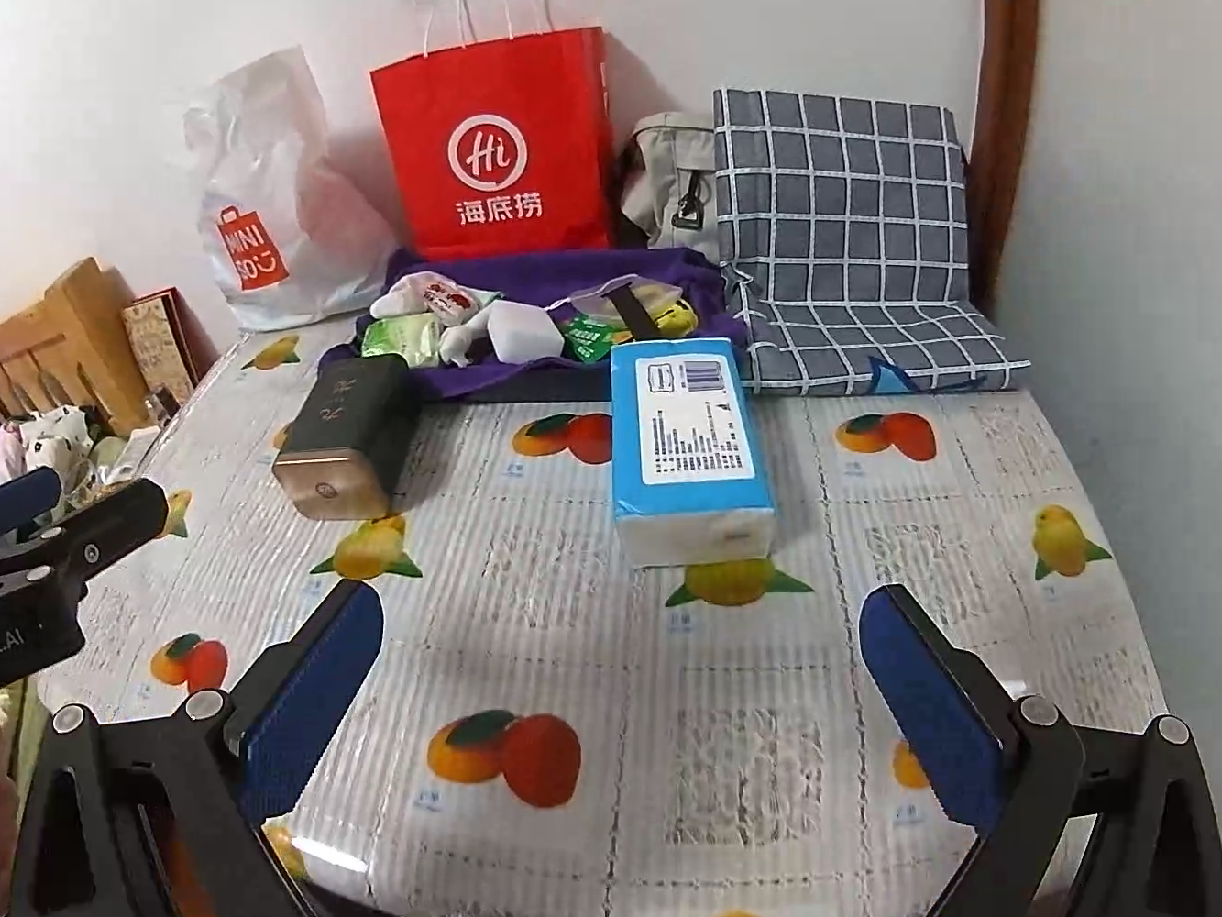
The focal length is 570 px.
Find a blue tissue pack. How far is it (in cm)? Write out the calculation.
Location: (689, 480)
Endpoints: (611, 458), (757, 443)
Size in the image = √((757 - 611)² + (458 - 443)²) = 147 px
Physical size ≈ 8.7 cm
Depth = focal length · physical size / size in the image = 570 · 8.7 / 147 = 33.7 cm
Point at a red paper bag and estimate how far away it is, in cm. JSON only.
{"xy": [496, 128], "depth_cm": 50.6}
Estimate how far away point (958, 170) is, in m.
0.468
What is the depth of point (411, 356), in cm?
48.2
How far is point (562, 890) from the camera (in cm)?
19.9
